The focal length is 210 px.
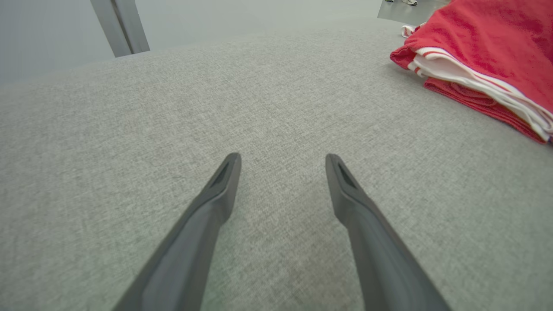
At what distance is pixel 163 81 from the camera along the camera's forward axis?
7.00 inches

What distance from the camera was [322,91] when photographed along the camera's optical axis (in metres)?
0.181

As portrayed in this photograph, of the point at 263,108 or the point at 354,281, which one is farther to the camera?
the point at 263,108

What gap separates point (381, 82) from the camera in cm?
20.3

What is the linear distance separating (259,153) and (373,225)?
7.4cm

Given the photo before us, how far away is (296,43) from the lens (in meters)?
0.267

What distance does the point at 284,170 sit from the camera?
0.386 feet

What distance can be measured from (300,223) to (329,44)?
0.810 ft

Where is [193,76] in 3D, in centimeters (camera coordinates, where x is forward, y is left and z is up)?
(18.6, 7.5, 6.4)

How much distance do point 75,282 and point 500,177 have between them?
23.4cm

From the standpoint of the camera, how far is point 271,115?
0.497 ft

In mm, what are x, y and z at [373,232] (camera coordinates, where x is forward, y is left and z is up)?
(67, -31, -27)

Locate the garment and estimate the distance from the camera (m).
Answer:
[483, 43], 0.191 m

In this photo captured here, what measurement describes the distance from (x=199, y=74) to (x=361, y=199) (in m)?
0.174

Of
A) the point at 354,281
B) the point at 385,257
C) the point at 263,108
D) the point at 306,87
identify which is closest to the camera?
the point at 385,257

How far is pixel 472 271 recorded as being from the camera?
0.091m

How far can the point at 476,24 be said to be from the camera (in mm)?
197

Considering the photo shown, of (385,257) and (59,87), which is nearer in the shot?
(385,257)
